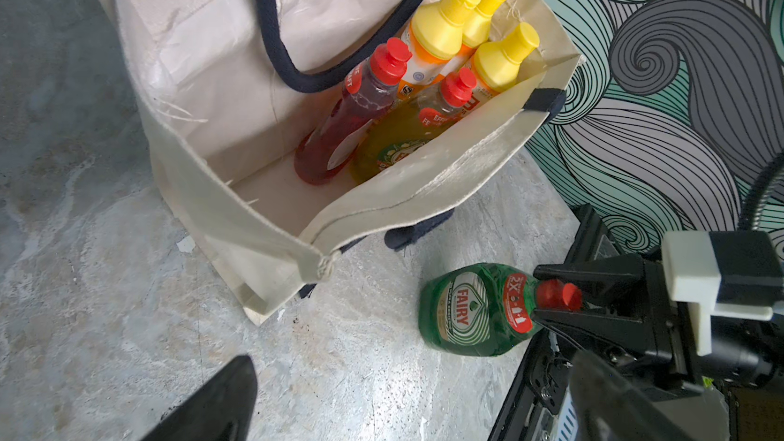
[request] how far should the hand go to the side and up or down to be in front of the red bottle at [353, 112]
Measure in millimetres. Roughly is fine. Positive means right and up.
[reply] (-54, 13)
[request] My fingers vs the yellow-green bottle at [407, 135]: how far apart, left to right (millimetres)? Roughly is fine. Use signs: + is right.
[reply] -5
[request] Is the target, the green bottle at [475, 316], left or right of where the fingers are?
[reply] right
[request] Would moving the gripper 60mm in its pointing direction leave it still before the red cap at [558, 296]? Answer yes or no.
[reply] yes
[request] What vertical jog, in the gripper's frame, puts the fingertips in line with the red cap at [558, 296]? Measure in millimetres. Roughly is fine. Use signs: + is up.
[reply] -112
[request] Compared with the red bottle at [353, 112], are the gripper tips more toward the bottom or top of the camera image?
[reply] bottom
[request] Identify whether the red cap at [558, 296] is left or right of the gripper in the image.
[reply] right
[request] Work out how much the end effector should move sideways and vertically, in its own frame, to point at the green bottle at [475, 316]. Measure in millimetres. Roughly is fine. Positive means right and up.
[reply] (67, -181)
